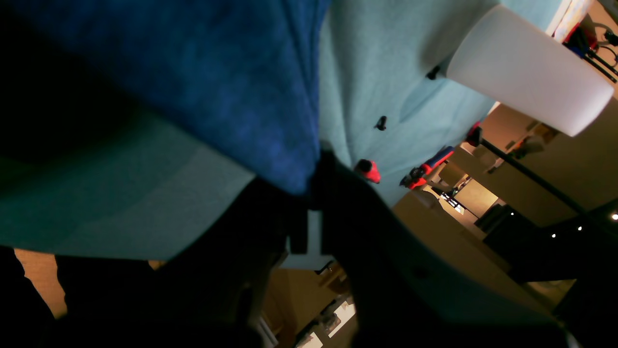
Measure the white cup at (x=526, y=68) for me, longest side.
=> roughly 5.4 in
